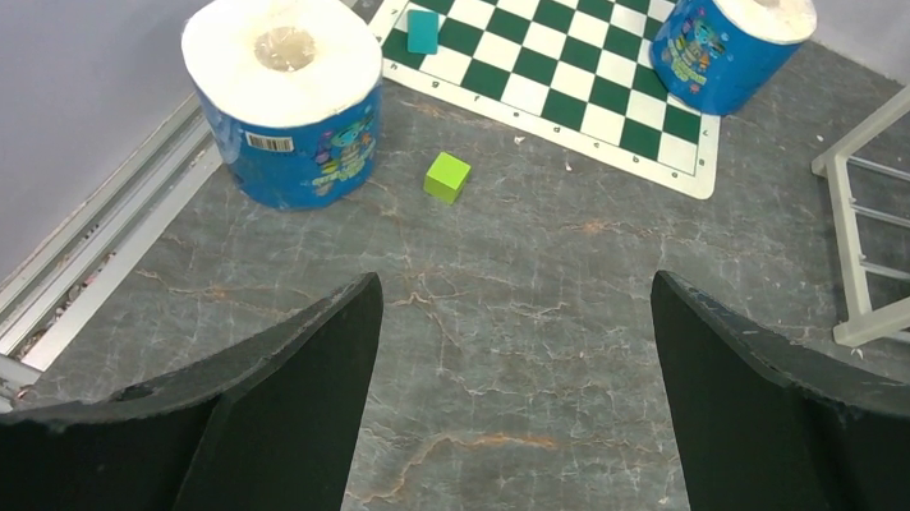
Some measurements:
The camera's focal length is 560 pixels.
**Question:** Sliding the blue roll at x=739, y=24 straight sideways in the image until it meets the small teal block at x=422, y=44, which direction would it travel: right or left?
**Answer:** left

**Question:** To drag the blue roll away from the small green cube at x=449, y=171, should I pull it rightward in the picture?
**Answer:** yes

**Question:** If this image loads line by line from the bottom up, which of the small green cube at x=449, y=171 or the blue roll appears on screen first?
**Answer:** the small green cube

